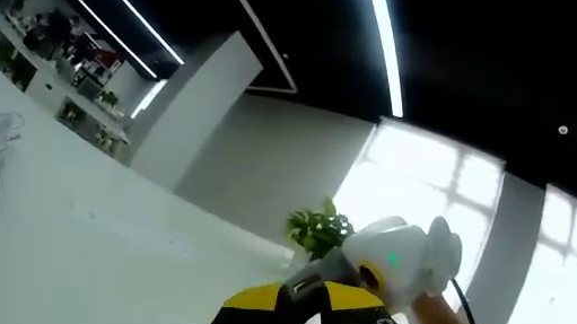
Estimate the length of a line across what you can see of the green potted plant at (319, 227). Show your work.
Real size ≈ 25.4 cm
Opposite edges: (293, 242), (344, 214)
Size in pixels = √((344 − 293)² + (242 − 214)²) = 58 px
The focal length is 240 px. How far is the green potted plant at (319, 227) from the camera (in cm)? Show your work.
Distance from the camera = focal length × real size ÷ size in pixels = 240 × 25.4 ÷ 58 = 105.1 cm
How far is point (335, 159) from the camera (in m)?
2.75
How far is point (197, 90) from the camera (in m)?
2.39
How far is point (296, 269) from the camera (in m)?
0.94
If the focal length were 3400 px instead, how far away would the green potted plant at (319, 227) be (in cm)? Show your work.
Distance from the camera = focal length × real size ÷ size in pixels = 3400 × 25.4 ÷ 58 = 1489.0 cm
